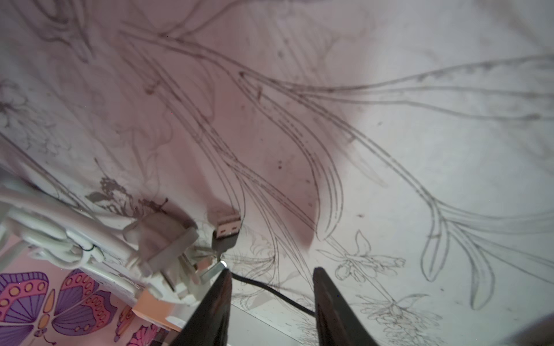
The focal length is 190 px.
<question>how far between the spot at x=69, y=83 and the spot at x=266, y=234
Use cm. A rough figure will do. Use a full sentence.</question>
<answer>In the real scene, the spot at x=69, y=83 and the spot at x=266, y=234 are separated by 11 centimeters, point to point.</answer>
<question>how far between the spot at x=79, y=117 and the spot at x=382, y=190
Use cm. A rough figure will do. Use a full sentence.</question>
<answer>In the real scene, the spot at x=79, y=117 and the spot at x=382, y=190 are separated by 14 centimeters, point to point.</answer>
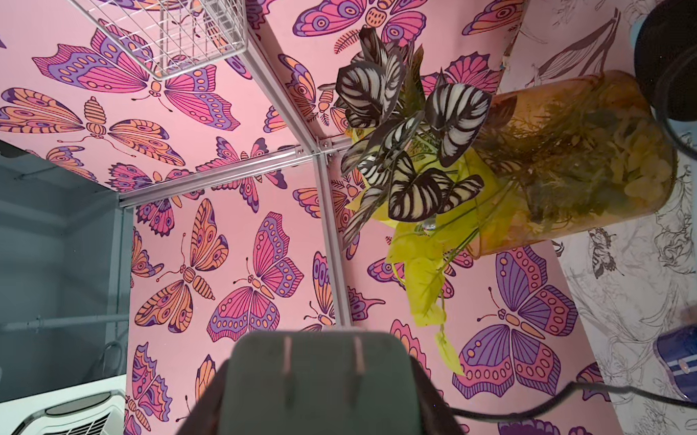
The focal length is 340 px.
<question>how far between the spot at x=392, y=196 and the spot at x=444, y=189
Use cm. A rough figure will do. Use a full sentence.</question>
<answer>In the real scene, the spot at x=392, y=196 and the spot at x=444, y=189 are separated by 6 centimeters, point to point.</answer>
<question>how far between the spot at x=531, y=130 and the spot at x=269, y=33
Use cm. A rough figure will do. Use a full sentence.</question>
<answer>In the real scene, the spot at x=531, y=130 and the spot at x=269, y=33 are separated by 38 centimeters, point to point.</answer>
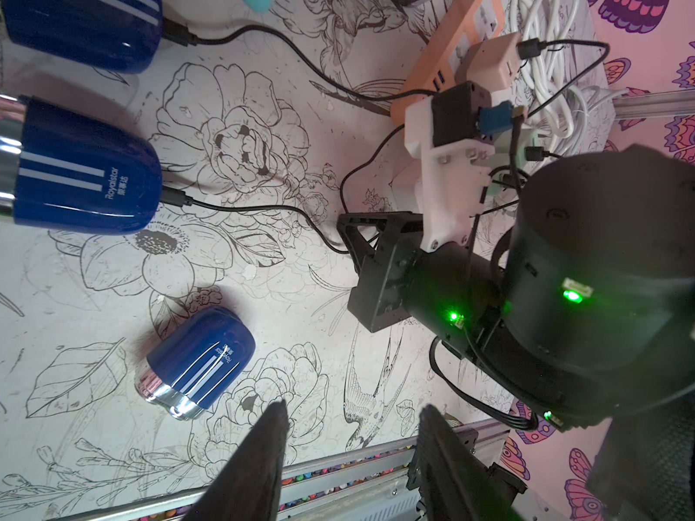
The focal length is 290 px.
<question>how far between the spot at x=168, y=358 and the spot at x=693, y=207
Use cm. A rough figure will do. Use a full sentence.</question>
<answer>In the real scene, the spot at x=168, y=358 and the spot at x=693, y=207 are separated by 26 centimeters, point to point.</answer>
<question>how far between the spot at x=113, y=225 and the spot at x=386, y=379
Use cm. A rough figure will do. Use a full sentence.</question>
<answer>In the real scene, the spot at x=113, y=225 and the spot at x=386, y=379 are separated by 32 centimeters, point to point.</answer>
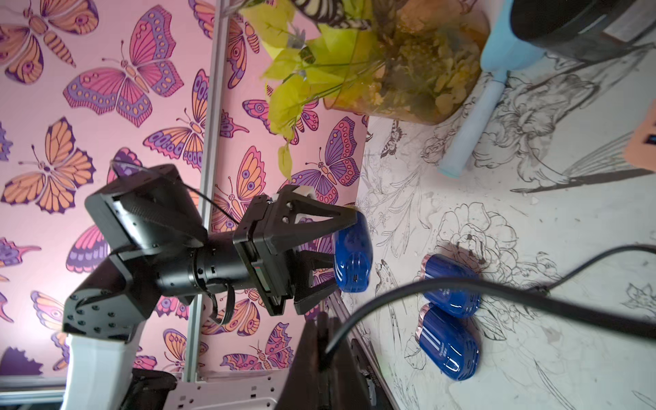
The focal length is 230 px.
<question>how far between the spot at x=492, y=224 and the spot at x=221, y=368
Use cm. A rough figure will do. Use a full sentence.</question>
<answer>In the real scene, the spot at x=492, y=224 and the spot at x=221, y=368 are separated by 82 centimeters, point to point.</answer>
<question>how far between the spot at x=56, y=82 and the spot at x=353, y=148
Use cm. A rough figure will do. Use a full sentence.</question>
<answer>In the real scene, the spot at x=56, y=82 and the spot at x=353, y=148 are separated by 73 centimeters, point to point.</answer>
